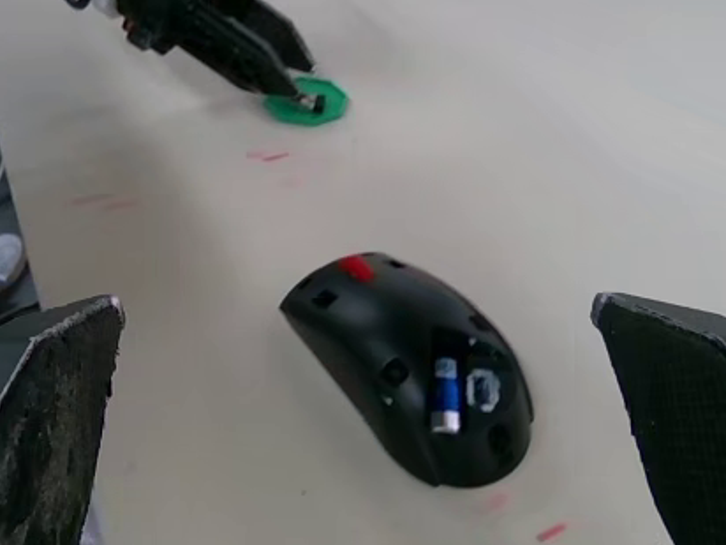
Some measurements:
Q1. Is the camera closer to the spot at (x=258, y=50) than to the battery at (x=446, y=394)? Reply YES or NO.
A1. NO

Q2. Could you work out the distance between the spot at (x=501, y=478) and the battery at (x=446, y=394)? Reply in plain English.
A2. Best guess: 0.033 m.

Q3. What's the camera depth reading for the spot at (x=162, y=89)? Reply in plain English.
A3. The depth is 0.400 m.

